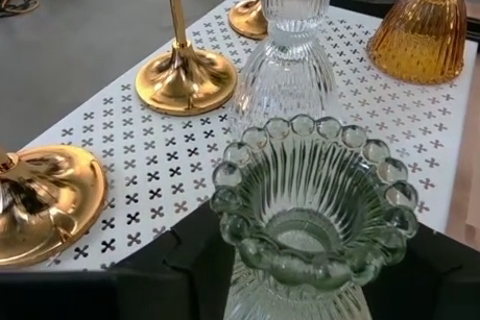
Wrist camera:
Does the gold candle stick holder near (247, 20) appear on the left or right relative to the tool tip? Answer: left
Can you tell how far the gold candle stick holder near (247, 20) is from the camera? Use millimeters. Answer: Around 275 millimetres.
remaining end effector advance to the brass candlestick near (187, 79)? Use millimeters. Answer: 114 millimetres along the approach axis.
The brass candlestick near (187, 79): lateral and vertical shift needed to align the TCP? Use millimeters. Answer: Needs 56 millimetres to the left and 21 millimetres up to point at the brass candlestick near (187, 79).
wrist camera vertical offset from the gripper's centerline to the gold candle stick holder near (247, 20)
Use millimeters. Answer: It's 56 millimetres up.
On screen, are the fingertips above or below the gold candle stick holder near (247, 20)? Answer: The fingertips appear below the gold candle stick holder near (247, 20) in the image.
